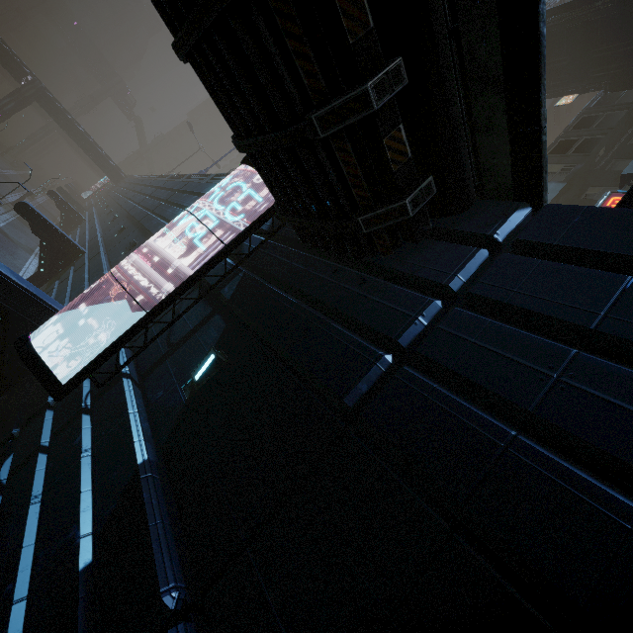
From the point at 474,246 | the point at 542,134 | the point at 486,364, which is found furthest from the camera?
the point at 474,246

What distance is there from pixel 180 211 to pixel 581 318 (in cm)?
1451

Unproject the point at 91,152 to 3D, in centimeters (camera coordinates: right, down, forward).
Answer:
(-3097, -2253, 4356)

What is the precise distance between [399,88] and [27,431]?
358 inches

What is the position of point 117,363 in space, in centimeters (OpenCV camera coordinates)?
(-404, 95, 642)

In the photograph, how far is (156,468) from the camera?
14.6ft

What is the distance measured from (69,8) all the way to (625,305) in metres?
120

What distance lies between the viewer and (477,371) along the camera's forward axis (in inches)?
117

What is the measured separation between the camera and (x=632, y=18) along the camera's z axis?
1952 cm

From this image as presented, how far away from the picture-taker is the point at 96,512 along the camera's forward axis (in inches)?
171

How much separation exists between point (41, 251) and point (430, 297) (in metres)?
21.9

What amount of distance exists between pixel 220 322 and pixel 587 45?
31825mm

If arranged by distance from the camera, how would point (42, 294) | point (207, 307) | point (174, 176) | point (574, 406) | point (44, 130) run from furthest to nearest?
point (44, 130), point (174, 176), point (42, 294), point (207, 307), point (574, 406)

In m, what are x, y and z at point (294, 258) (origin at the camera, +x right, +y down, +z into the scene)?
(-0.43, -1.12, 6.11)

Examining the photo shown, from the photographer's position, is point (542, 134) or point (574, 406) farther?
point (542, 134)

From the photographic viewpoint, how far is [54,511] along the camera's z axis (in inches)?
178

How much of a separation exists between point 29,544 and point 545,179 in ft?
27.7

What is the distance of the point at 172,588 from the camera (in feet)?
10.0

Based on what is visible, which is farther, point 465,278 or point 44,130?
point 44,130

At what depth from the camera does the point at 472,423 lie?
270 cm

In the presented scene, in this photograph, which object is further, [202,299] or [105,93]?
[105,93]

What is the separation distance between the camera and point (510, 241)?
3.93 m

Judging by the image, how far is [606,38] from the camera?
20.9 metres
